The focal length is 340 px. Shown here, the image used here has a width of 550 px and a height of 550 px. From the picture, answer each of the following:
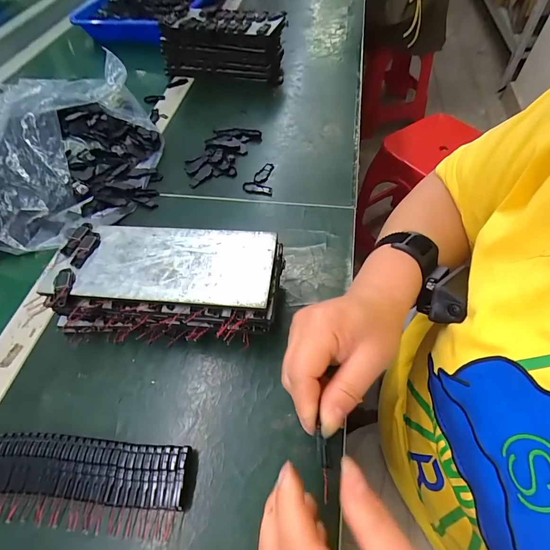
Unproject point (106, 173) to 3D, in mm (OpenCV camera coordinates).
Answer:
(-231, -139, 461)

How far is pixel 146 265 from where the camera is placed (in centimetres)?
29.5

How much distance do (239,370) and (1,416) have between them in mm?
204

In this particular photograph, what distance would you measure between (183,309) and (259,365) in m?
0.081

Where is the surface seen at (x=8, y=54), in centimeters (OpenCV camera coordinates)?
(-98.2, -81.3, 123.7)

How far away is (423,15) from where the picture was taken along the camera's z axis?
4.120 ft

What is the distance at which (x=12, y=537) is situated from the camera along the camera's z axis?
0.774ft

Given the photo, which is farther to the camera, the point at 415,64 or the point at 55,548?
the point at 415,64

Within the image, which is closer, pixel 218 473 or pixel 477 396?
pixel 477 396

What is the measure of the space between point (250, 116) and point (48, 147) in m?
0.295

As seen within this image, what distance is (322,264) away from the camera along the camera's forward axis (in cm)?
34.4

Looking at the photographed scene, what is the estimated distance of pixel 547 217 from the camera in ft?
0.675

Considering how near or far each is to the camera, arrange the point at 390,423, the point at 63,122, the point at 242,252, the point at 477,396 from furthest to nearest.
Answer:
the point at 63,122 > the point at 390,423 > the point at 242,252 > the point at 477,396

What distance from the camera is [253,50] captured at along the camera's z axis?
0.553 meters

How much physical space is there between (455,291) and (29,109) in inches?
18.40

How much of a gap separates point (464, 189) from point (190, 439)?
318mm

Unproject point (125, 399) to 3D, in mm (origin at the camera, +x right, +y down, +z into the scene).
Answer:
(-128, 107, 288)

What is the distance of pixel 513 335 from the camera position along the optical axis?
209 mm

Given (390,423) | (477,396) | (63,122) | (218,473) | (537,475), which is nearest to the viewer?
(537,475)

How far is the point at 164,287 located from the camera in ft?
0.921

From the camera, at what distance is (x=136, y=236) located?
318 mm

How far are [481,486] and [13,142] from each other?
20.46 inches

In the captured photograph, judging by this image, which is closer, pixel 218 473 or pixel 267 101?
pixel 218 473
